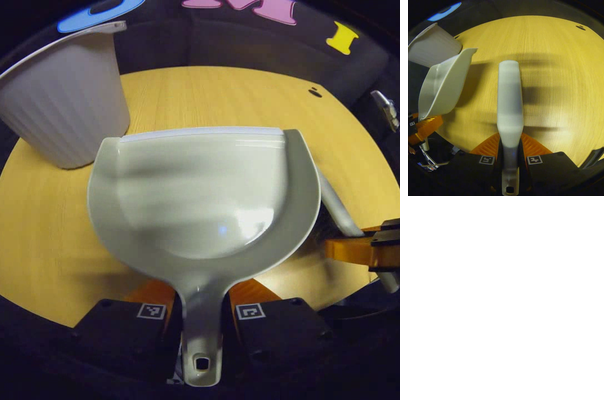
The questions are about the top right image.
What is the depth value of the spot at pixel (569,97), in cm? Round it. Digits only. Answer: 13
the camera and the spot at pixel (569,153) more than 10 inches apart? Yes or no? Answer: no
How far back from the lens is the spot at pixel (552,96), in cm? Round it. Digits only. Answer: 14
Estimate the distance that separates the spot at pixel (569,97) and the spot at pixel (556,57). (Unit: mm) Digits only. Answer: 100
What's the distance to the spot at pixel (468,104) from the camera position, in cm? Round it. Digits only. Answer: 18
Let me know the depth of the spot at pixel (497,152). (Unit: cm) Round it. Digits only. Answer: 8
